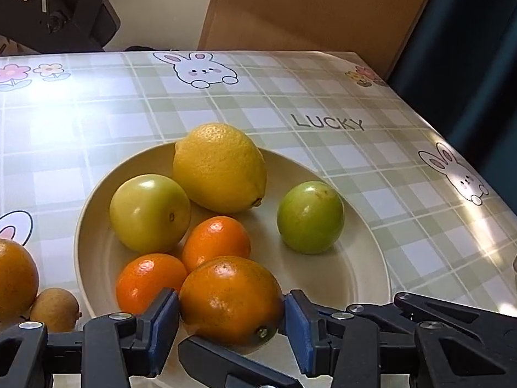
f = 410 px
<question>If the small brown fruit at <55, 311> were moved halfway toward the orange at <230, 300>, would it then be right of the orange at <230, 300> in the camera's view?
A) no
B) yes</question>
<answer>A</answer>
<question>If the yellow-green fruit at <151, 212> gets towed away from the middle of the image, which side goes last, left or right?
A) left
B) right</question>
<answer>B</answer>
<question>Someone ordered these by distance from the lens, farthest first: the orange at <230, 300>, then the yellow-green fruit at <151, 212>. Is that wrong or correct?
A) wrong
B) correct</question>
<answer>A</answer>
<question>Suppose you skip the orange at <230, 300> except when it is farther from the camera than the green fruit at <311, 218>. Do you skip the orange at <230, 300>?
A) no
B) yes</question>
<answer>B</answer>
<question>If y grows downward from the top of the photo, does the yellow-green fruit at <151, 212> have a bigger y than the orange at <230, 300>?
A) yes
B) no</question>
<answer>B</answer>
